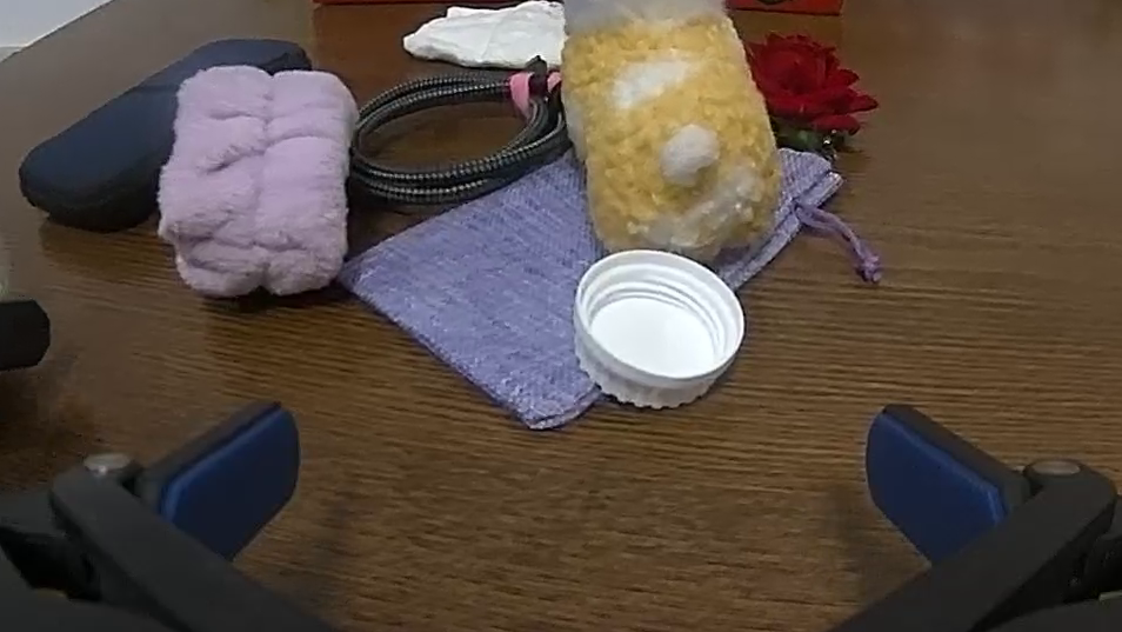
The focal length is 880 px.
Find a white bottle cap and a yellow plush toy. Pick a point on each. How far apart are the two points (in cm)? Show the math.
White bottle cap: at (658, 324), depth ≈ 20.5 cm
Yellow plush toy: at (672, 127), depth ≈ 21.7 cm
Offset in the image plane ≈ 4.7 cm
Depth offset = 21.7 − 20.5 = 1.2 cm
Total distance = √(offset in the image plane² + depth offset²) = √(4.7² + 1.2²) = 4.9 cm
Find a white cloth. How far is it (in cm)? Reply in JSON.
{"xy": [521, 32], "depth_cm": 41.5}
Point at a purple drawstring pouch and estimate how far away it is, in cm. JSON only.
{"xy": [481, 281], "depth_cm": 24.8}
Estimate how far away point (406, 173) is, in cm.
28.8
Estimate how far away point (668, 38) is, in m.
0.248
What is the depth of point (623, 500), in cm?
18.3
